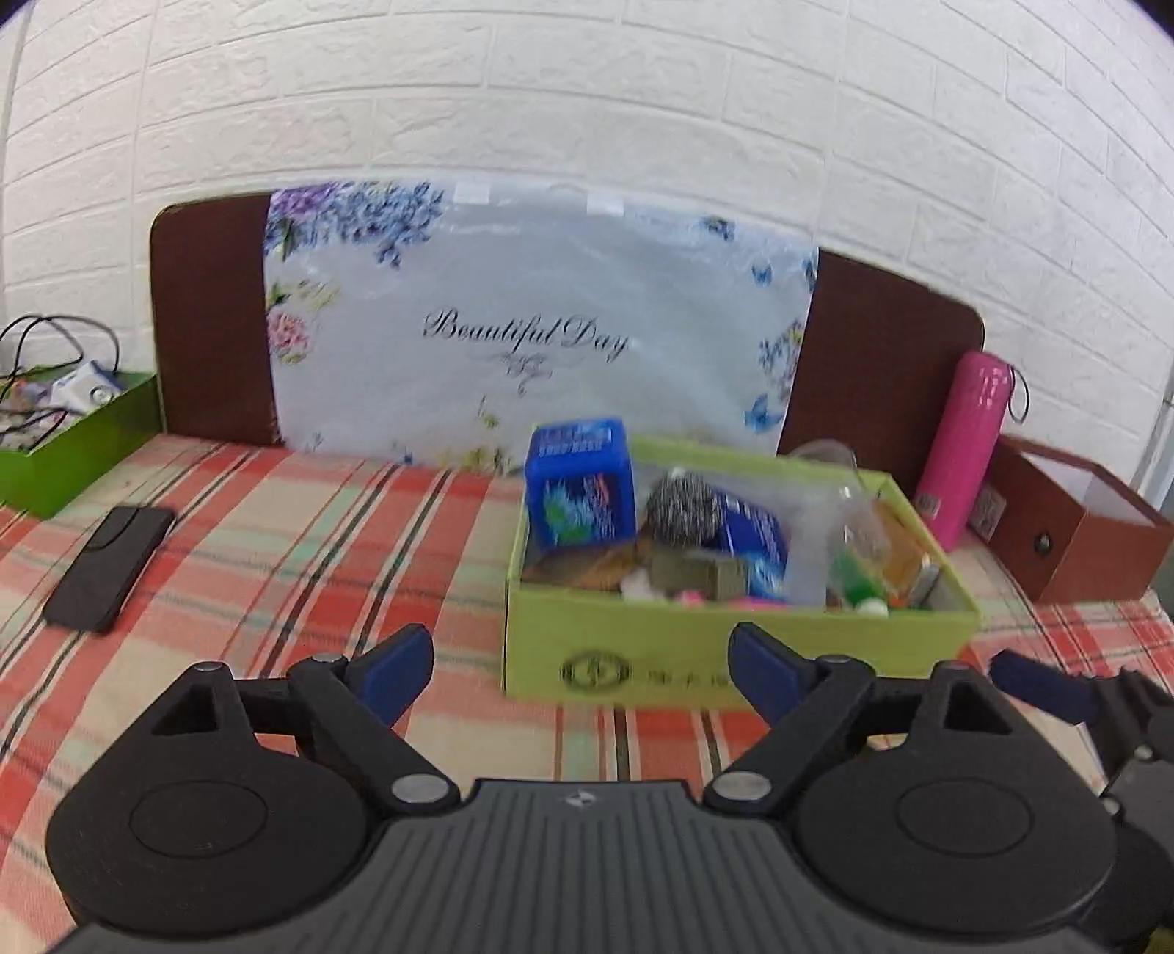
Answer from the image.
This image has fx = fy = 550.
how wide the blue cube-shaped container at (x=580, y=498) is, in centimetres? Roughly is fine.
5
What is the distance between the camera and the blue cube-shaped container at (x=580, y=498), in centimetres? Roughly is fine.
28
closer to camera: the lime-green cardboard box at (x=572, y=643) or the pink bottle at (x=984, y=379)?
lime-green cardboard box
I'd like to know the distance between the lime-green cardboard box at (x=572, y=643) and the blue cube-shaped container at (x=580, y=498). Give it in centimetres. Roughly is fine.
7
